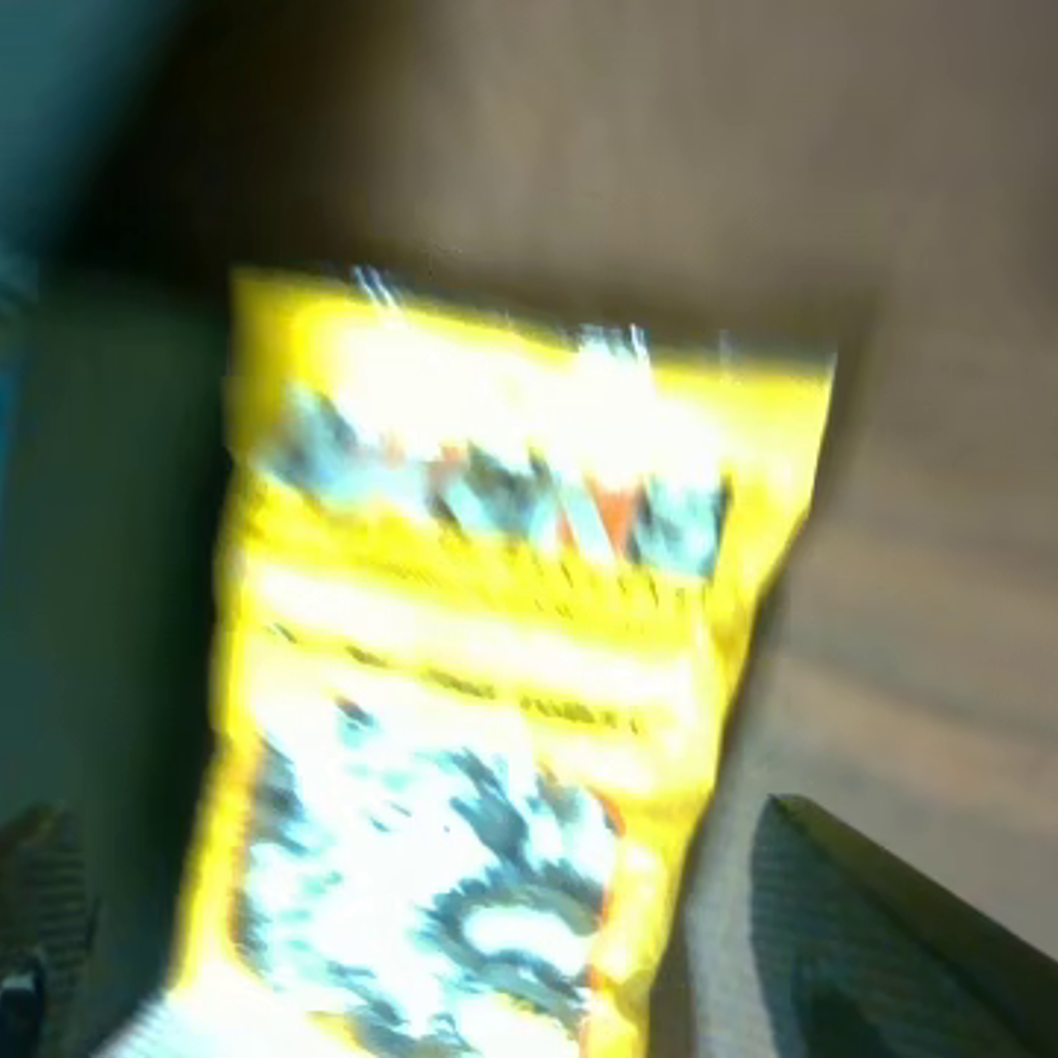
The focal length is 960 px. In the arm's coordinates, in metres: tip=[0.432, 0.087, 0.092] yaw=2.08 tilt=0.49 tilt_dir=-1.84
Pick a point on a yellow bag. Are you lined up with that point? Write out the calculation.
Yellow bag: pixel (521, 489)
Where the gripper would land: (569, 685)
Offset right in the picture ≈ -0.011 m
Offset up in the picture ≈ 0.035 m
Picture right, in the arm's axes = (cos(yaw), sin(yaw)) = (cos(2.08), sin(2.08)) = (-0.487, 0.873)
Picture up, in the arm's axes = (-sin(yaw), cos(yaw)) = (-0.873, -0.487)
Move = offset right · picture right + offset up · picture up = -0.011 · (-0.487, 0.873) + 0.035 · (-0.873, -0.487) = (-0.025, -0.027) m
New position = tip + move = (0.432, 0.087) + (-0.025, -0.027) = (0.407, 0.060) m
Length of the move = √((-0.025)² + (-0.027)²) = 0.037 m
Lined up (within 0.02 m)? 0.037 ≥ 0.02, so no
